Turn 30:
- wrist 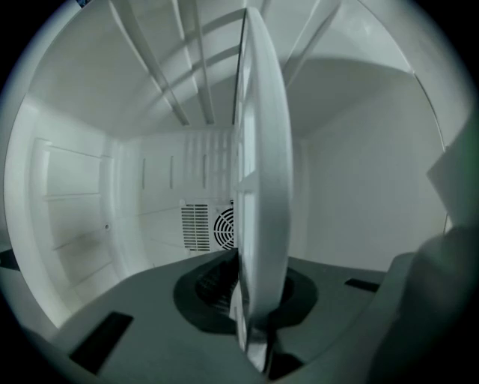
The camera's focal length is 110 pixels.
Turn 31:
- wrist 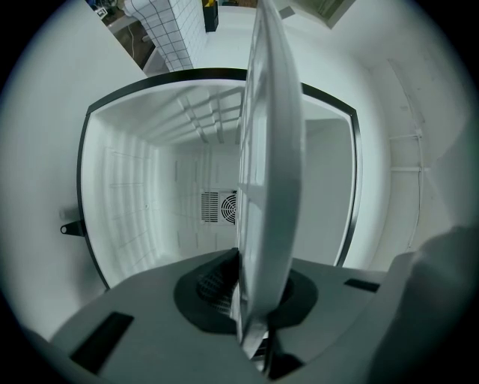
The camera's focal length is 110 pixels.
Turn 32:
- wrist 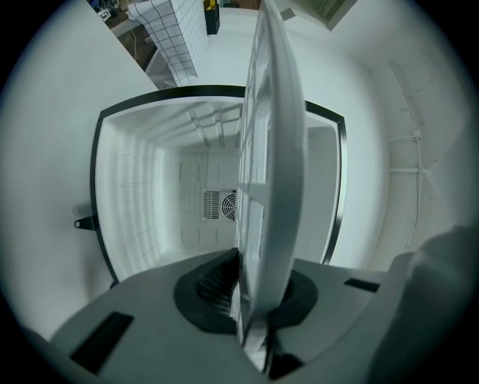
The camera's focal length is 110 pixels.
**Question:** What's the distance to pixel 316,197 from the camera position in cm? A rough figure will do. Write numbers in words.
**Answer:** Nineteen centimetres.

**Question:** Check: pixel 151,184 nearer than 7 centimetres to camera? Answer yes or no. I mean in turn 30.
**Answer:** No.

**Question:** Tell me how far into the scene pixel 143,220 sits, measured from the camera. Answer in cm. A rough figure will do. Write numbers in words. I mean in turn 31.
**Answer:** Twenty-four centimetres.

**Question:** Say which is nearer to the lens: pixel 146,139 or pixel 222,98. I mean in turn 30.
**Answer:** Pixel 222,98.

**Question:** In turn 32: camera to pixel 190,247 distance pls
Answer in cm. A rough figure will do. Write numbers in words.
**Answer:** Thirty-five centimetres.

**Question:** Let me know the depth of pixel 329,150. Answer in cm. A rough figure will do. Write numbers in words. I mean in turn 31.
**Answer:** Fifteen centimetres.

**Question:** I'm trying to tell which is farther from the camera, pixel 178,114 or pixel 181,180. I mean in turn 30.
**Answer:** Pixel 181,180.

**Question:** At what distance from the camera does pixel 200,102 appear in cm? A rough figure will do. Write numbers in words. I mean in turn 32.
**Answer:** Twelve centimetres.

